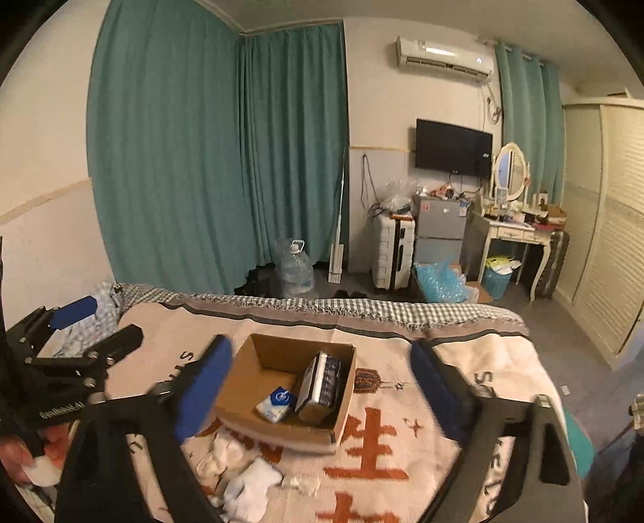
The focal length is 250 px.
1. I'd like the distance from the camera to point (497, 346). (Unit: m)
0.48 m.
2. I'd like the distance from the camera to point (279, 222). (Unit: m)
2.31 m.
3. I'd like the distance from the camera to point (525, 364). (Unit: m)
0.42 m.
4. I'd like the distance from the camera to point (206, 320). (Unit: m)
0.66 m.
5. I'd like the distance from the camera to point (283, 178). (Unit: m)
2.14 m.
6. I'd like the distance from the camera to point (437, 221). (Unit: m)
1.67 m.
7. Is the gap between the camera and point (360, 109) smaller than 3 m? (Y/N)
Y.
